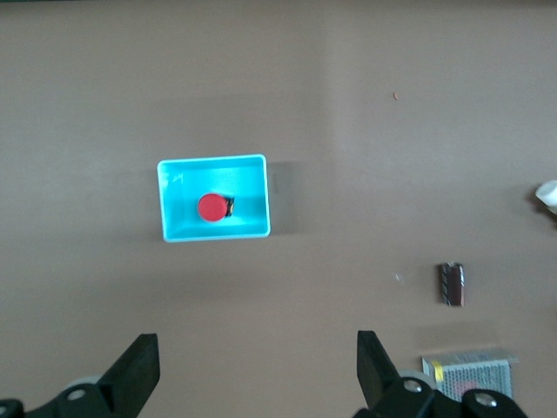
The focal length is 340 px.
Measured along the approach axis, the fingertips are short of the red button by 28.0 cm.
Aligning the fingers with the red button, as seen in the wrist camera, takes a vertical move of 4.6 cm up.
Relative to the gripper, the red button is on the left.
